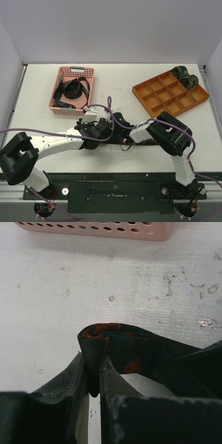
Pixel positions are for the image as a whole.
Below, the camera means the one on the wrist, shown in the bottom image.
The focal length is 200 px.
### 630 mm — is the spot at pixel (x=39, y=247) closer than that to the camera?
yes

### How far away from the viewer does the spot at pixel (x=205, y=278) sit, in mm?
195 mm

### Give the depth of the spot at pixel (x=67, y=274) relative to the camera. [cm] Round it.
25 cm

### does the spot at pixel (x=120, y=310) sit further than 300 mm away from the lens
no

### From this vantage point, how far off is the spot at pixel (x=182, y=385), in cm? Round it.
16 cm

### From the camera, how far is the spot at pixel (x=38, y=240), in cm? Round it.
26 cm

